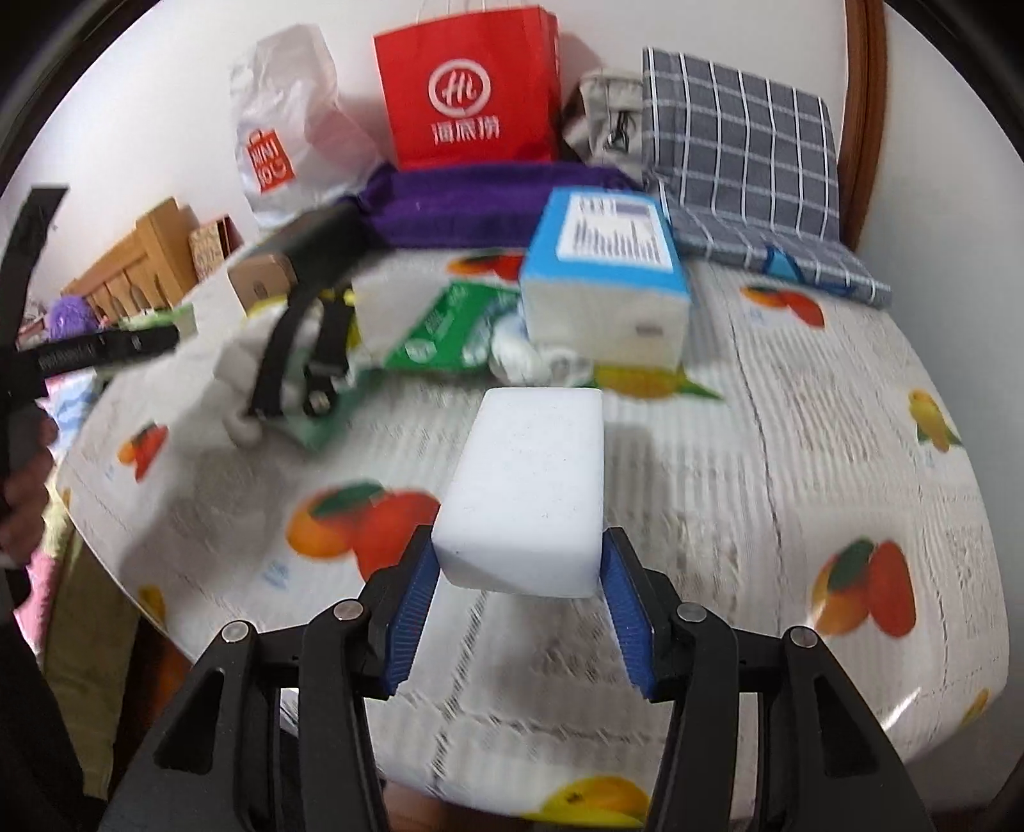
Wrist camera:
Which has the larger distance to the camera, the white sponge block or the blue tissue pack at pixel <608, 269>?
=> The blue tissue pack
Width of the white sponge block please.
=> 1.8 inches
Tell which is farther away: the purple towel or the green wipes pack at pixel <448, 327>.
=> The purple towel
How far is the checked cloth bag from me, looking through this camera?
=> 12.1 inches
